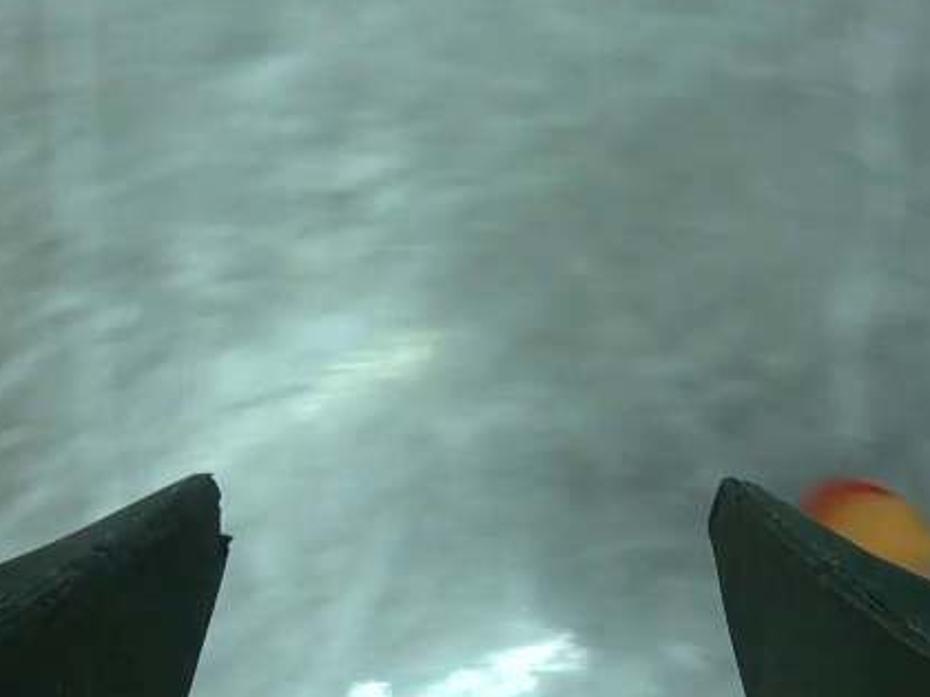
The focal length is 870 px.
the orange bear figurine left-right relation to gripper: Right
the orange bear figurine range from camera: 19.2cm
